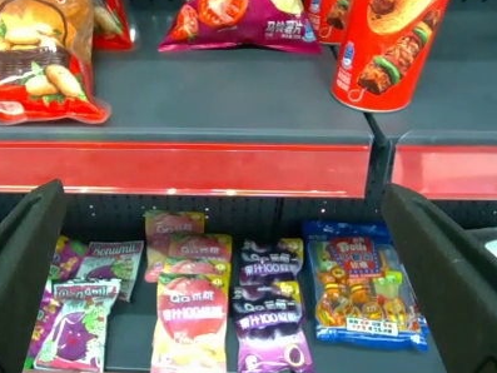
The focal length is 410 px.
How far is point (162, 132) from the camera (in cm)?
31.5
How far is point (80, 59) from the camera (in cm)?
33.9
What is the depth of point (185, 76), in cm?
38.6
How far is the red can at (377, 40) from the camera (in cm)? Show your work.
Physical size ≈ 6.1 cm
Endpoints: (346, 34), (428, 51)
Size in pixels = √((428 - 346)² + (51 - 34)²) = 84 px
Depth = focal length · physical size / size in pixels = 410 · 6.1 / 84 = 29.8 cm
